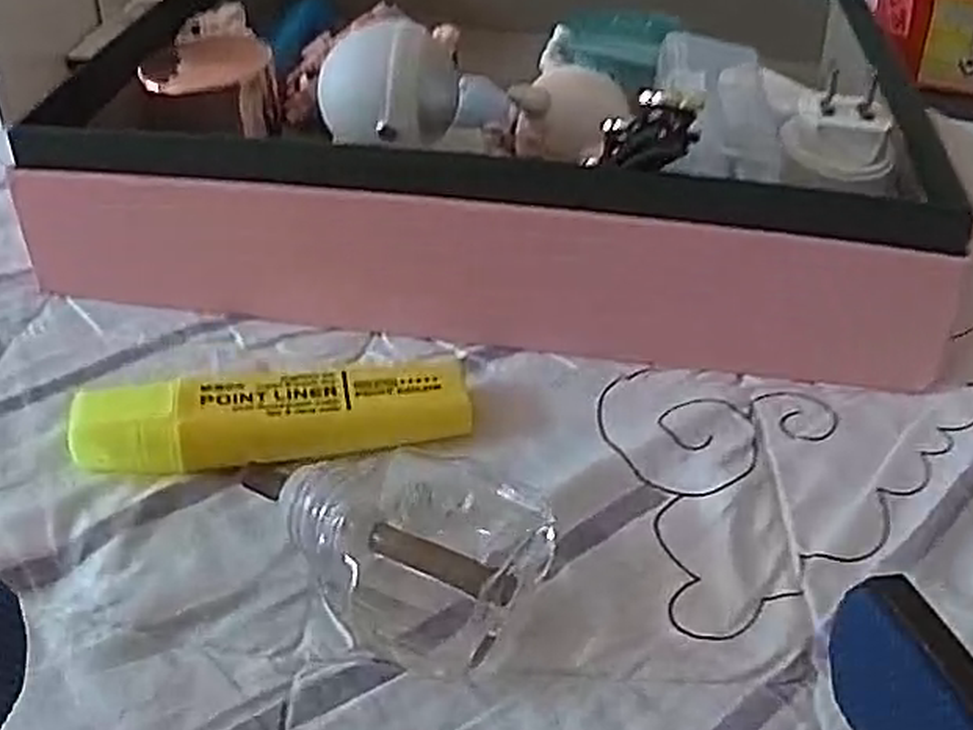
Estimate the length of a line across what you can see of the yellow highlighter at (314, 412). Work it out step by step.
Actual size ≈ 10.2 cm
Edges: (67, 437), (469, 397)
Apparent size = sqrt((469 - 67)^2 + (437 - 397)^2) = 404 px
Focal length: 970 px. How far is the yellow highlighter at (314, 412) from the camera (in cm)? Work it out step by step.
Distance = focal length * actual size / apparent size = 970 * 10.2 / 404 = 24.5 cm
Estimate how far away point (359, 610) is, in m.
0.20
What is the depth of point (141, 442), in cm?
23.1
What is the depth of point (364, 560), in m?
0.21
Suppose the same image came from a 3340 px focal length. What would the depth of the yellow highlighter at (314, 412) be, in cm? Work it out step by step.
Distance = focal length * actual size / apparent size = 3340 * 10.2 / 404 = 84.3 cm
